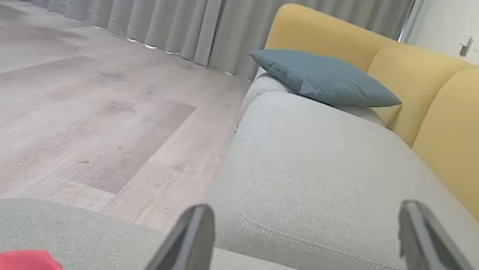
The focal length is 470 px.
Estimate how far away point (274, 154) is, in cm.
91.0
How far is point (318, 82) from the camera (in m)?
1.708
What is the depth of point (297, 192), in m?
0.758
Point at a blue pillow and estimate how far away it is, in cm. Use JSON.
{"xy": [322, 78], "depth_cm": 174.2}
